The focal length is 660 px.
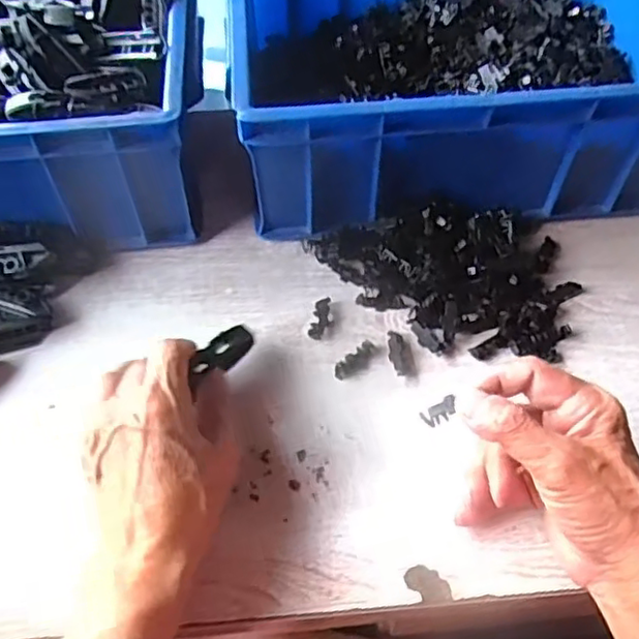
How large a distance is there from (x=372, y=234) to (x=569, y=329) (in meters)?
0.162

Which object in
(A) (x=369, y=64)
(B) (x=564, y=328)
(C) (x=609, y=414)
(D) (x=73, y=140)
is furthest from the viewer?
(A) (x=369, y=64)

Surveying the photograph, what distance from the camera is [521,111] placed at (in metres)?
0.452

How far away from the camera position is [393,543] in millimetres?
390

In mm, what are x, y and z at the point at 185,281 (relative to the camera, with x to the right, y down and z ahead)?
(-104, -29, 508)

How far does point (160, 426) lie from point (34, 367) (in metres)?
0.162

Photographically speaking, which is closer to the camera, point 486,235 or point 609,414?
point 609,414

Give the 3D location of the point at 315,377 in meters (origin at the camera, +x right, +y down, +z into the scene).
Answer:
(-0.003, 0.041, 0.457)

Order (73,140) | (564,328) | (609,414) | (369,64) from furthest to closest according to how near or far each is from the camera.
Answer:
(369,64)
(564,328)
(73,140)
(609,414)

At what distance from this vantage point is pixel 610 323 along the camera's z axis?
48.2 centimetres

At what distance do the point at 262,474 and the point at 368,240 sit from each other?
0.201 meters

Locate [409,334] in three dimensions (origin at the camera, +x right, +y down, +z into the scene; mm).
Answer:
(65, 11, 473)

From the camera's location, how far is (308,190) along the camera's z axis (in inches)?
19.40

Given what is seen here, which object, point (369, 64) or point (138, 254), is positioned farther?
point (369, 64)

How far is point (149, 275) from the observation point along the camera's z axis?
1.669ft

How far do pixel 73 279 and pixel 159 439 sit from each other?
8.30 inches

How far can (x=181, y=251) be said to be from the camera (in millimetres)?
524

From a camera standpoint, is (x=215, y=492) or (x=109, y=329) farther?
(x=109, y=329)

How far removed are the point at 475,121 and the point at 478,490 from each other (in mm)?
245

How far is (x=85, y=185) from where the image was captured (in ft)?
1.521

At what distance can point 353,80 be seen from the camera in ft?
1.912

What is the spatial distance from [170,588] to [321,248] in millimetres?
276

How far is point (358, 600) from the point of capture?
1.217ft
